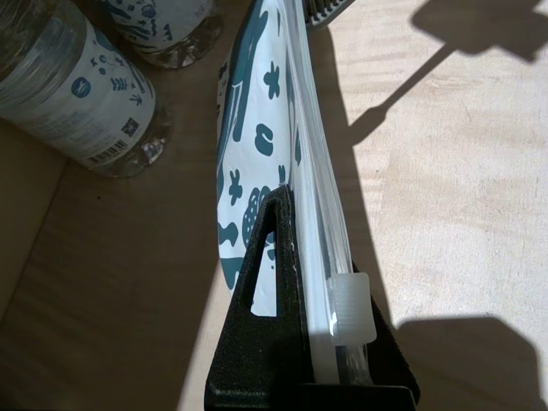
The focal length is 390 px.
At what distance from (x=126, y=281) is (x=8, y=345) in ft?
0.315

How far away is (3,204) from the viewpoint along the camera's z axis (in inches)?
9.57

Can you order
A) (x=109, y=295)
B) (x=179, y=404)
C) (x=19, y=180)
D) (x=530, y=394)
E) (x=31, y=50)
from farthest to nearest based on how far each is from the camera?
(x=19, y=180)
(x=109, y=295)
(x=179, y=404)
(x=31, y=50)
(x=530, y=394)

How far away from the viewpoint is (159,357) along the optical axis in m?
0.201

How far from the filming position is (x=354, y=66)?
0.740 feet

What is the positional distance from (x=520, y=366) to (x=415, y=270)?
0.168 ft

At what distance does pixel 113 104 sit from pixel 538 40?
21.7cm

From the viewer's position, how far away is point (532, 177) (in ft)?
0.564

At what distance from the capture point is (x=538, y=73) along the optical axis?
18.8cm

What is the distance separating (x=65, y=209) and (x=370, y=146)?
21.0 cm

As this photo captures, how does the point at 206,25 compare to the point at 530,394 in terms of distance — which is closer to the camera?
the point at 530,394

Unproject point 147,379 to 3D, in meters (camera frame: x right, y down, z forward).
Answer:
(-0.066, 0.092, 0.199)

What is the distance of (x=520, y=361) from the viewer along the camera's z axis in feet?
0.490

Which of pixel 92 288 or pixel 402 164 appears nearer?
pixel 402 164

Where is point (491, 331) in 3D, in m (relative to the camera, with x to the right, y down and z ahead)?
(0.087, 0.050, 0.156)

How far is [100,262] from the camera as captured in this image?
0.240 meters

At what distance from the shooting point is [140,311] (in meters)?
0.216
